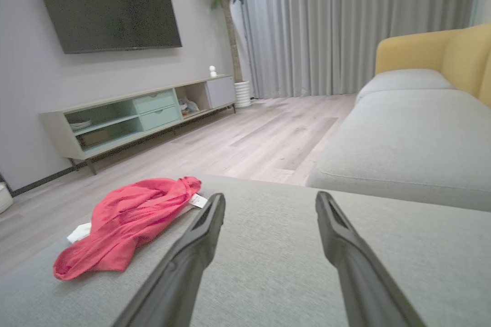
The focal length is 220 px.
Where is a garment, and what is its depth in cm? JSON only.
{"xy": [125, 222], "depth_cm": 34.5}
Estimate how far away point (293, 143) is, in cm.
176.0
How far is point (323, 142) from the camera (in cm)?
169.9
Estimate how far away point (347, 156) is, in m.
0.596
